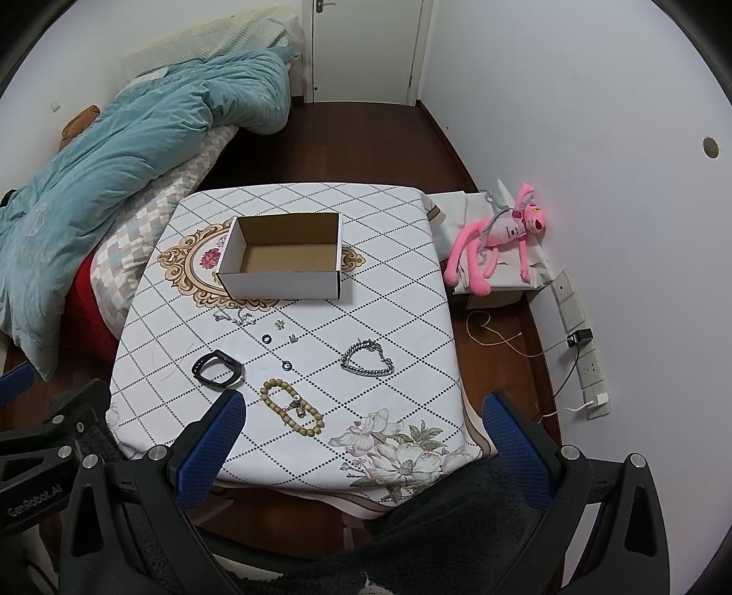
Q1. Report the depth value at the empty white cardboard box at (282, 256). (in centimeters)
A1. 46

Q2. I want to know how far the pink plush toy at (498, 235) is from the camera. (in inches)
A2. 32

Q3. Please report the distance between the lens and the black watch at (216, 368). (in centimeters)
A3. 36

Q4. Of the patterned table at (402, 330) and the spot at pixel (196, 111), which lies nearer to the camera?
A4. patterned table at (402, 330)

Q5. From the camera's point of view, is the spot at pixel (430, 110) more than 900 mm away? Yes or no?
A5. yes

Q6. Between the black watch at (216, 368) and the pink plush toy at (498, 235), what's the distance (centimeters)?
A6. 86

